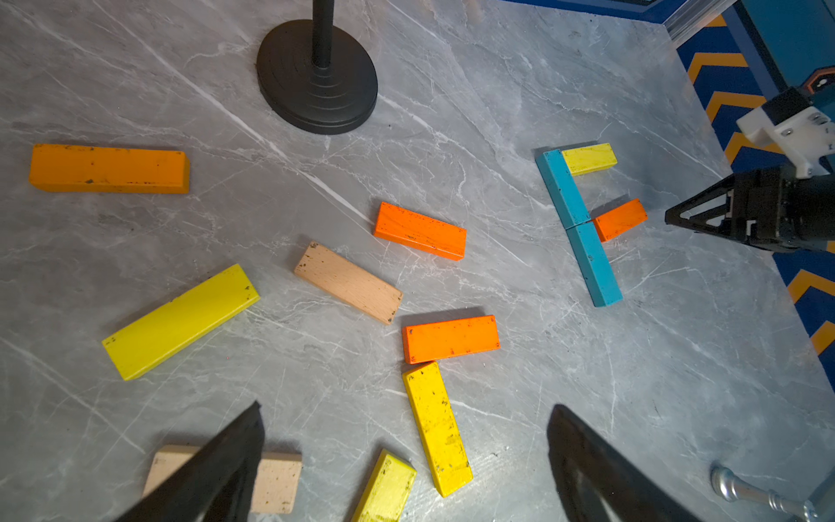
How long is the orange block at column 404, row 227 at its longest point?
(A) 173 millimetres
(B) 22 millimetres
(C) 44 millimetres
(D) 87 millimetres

D

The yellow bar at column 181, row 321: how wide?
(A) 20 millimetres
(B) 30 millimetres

B

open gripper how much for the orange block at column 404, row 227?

31 millimetres

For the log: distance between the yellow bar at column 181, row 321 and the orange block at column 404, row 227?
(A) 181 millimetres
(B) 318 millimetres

A

